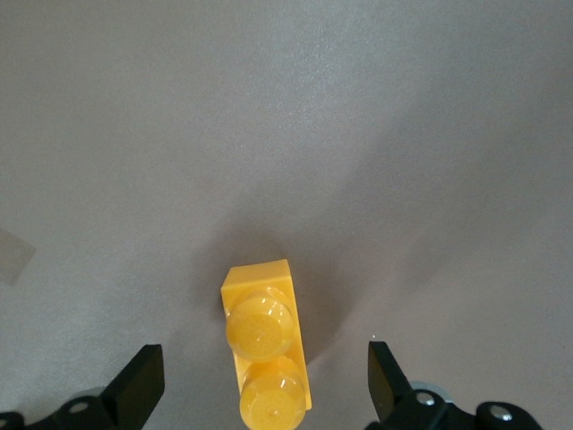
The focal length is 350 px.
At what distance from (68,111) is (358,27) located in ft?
0.507

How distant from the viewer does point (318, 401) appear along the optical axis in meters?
0.194

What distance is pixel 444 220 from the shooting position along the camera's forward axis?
0.191m

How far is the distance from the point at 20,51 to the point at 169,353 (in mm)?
170

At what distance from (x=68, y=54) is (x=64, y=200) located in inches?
2.87

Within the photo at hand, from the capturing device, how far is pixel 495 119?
18.9 cm

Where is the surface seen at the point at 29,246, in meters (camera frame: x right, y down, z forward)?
(-0.134, 0.014, 0.177)

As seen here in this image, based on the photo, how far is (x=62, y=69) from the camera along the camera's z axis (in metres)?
0.172

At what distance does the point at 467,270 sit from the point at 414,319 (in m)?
0.040

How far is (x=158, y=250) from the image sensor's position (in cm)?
18.1

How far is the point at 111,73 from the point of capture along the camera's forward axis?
17.3 centimetres

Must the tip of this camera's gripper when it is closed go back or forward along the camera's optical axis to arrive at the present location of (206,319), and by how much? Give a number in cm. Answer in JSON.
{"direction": "forward", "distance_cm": 2.2}

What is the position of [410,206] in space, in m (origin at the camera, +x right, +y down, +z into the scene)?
(0.066, -0.007, 0.189)

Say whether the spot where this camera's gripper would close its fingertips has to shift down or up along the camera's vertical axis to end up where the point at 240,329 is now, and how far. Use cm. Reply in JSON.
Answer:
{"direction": "up", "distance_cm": 1.9}

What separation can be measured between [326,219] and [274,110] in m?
0.063

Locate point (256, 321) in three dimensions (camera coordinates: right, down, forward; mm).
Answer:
(-13, 40, 136)

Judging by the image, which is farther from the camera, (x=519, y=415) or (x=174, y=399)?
(x=174, y=399)

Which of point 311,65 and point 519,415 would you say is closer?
point 519,415

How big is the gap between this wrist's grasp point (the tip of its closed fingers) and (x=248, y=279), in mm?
36

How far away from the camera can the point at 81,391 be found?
0.185m

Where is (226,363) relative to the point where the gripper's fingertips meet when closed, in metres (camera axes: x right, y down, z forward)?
(-0.024, 0.016, 0.024)

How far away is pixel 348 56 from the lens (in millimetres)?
181

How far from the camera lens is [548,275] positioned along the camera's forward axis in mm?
197

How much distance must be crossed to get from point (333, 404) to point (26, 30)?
251 millimetres
